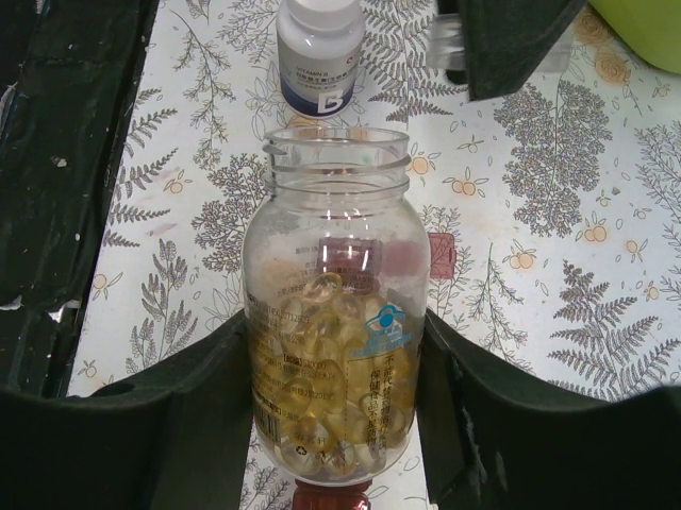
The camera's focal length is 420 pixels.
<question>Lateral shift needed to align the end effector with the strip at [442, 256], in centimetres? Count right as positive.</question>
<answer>5.9</answer>
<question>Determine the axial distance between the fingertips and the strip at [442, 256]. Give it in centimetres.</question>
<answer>7.4</answer>
